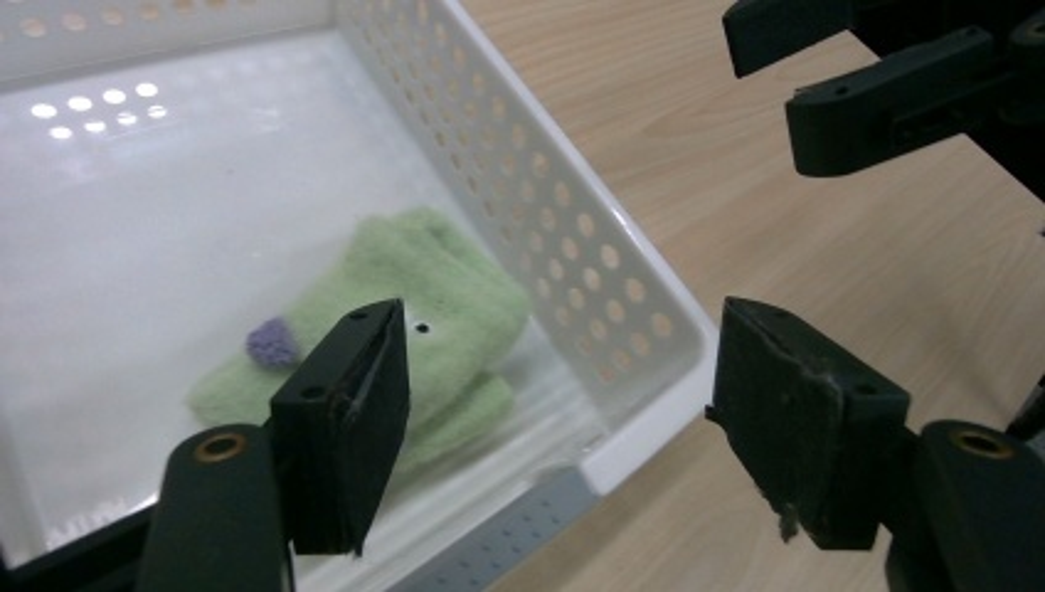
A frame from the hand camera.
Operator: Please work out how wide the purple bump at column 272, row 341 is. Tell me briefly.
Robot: Just about 1.3 centimetres.
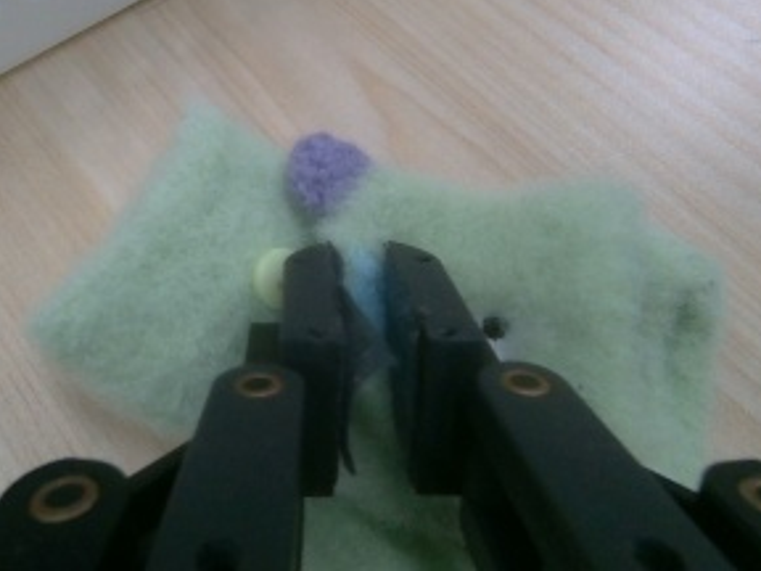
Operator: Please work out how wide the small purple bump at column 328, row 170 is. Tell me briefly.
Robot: Just about 1.4 centimetres.
